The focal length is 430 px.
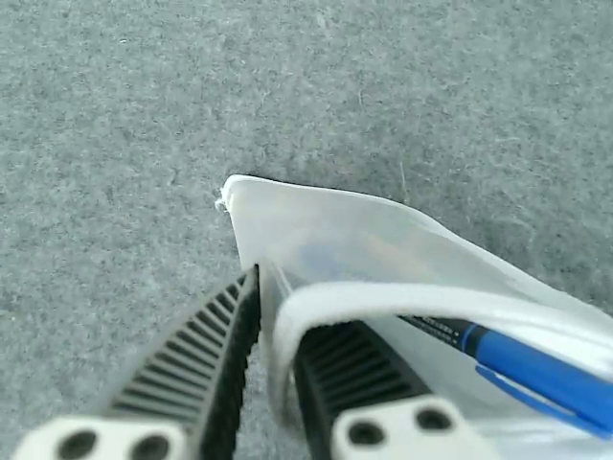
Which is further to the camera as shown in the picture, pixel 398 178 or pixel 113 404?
pixel 398 178

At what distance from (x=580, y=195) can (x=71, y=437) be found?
0.336m

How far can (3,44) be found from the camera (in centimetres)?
31.5

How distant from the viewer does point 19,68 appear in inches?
12.29

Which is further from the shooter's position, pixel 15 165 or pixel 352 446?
pixel 15 165

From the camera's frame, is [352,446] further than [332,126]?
No

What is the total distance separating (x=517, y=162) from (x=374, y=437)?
0.289m

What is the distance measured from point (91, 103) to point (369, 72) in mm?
203

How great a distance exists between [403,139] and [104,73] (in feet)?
0.727

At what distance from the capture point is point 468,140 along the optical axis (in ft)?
1.027

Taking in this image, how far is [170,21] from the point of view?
0.326 metres

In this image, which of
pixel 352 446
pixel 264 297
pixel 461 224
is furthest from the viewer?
pixel 461 224

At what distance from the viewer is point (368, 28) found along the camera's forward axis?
0.334m

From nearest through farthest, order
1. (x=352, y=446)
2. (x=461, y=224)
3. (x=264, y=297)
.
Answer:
(x=352, y=446) → (x=264, y=297) → (x=461, y=224)

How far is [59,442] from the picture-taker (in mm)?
68

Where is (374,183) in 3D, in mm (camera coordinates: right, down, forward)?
(49, -35, 301)

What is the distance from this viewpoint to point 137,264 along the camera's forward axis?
28.0cm

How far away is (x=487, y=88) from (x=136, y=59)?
0.854ft

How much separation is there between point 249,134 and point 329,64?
0.272 feet

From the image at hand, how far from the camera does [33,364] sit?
0.266 meters

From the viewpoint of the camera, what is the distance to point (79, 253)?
28.3 centimetres

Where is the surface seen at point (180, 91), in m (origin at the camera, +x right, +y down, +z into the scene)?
(-0.091, -0.103, 0.315)

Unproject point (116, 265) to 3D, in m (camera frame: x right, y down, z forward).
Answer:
(-0.122, 0.021, 0.280)
